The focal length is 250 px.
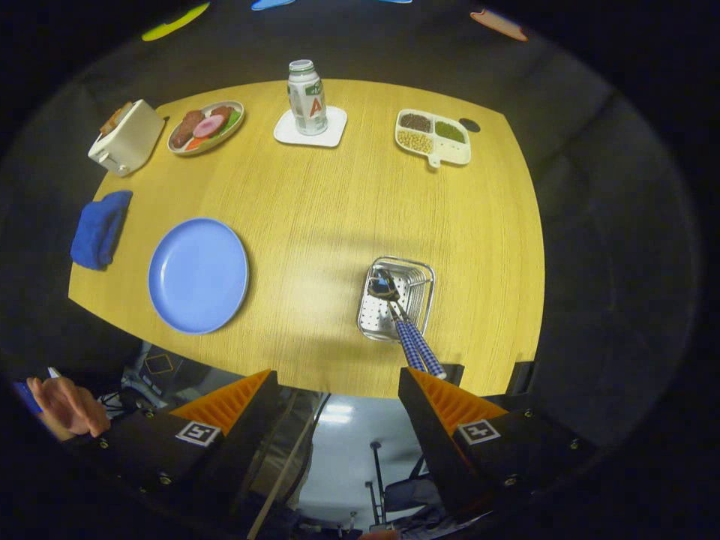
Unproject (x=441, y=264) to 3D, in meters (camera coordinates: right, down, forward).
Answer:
(0.129, -0.011, 0.376)

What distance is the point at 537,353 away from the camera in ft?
1.191

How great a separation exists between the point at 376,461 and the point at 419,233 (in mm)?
1215

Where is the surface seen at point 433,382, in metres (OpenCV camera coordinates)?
(0.042, 0.072, 0.120)

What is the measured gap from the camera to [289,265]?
0.361m

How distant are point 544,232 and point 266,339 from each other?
22.62 inches

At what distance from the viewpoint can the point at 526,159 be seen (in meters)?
0.440

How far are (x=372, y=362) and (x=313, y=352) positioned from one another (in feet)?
0.296

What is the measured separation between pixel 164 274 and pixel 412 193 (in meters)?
0.462

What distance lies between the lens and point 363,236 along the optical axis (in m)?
0.375

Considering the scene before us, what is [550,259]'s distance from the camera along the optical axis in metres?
0.393

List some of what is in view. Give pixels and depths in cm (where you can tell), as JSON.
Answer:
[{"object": "wire cutlery holder", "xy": [397, 298]}, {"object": "bare blue plate", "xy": [198, 274], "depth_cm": 34.1}]

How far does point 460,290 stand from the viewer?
0.370 metres

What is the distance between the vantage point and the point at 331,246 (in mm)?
370

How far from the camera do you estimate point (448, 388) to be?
112mm
